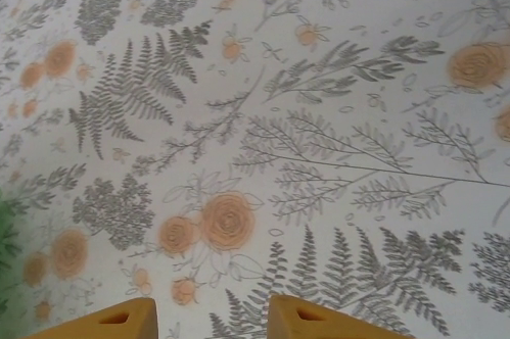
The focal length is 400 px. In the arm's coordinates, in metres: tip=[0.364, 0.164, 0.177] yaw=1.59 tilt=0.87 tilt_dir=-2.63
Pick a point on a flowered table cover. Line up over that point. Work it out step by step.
Flowered table cover: at (220, 118)
Going straight down, the gripper lands at: (350, 300)
Offset right in the picture ≈ -0.080 m
Offset up in the picture ≈ 0.128 m
Picture right, in the arm's axes = (cos(yaw), sin(yaw)) = (cos(1.59), sin(1.59)) = (-0.019, 1.000)
Picture up, in the arm's axes = (-sin(yaw), cos(yaw)) = (-1.000, -0.019)
Move = offset right · picture right + offset up · picture up = -0.080 · (-0.019, 1.000) + 0.128 · (-1.000, -0.019) = (-0.126, -0.082) m
New position = tip + move = (0.364, 0.164) + (-0.126, -0.082) = (0.238, 0.082) m
Distance to move = √((-0.126)² + (-0.082)²) = 0.150 m
Lined up to begin with (within 0.02 m)? 0.150 ≥ 0.02, so no
